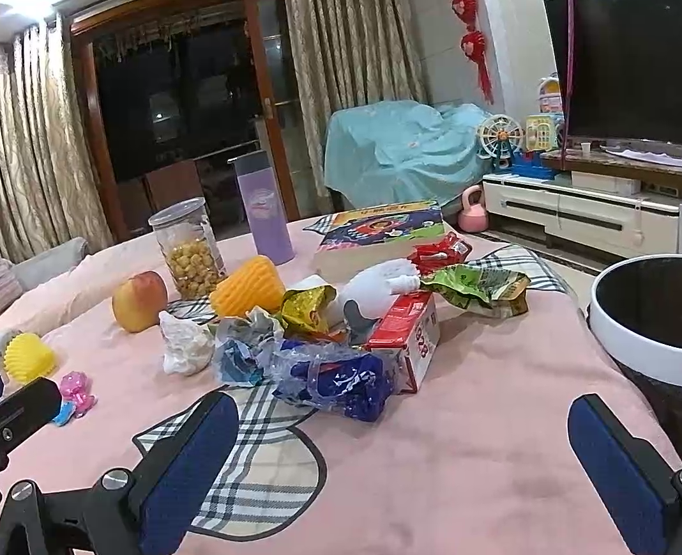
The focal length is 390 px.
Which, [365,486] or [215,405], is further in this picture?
[365,486]

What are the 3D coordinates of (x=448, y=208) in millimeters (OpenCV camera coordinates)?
(568, -369, 2021)

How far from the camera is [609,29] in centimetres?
104.3

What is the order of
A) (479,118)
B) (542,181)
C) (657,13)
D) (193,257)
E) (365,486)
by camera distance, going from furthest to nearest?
(479,118), (542,181), (657,13), (193,257), (365,486)

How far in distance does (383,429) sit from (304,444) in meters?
0.06

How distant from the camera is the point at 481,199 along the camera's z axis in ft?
6.60

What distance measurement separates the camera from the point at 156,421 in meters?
0.32

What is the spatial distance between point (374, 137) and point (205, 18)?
6.542 feet

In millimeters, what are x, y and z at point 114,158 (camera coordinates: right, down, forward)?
(-2133, -1077, 3090)

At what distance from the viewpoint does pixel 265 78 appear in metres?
2.57

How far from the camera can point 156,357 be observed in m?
0.44

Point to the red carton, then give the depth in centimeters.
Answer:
[410, 332], 28.6 centimeters

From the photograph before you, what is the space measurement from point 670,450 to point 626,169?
1371 mm

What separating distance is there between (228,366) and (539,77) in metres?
2.13

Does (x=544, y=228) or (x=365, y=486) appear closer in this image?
(x=365, y=486)

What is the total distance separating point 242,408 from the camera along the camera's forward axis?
0.32 m

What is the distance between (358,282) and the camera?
0.37 metres

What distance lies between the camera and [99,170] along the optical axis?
7.656 ft
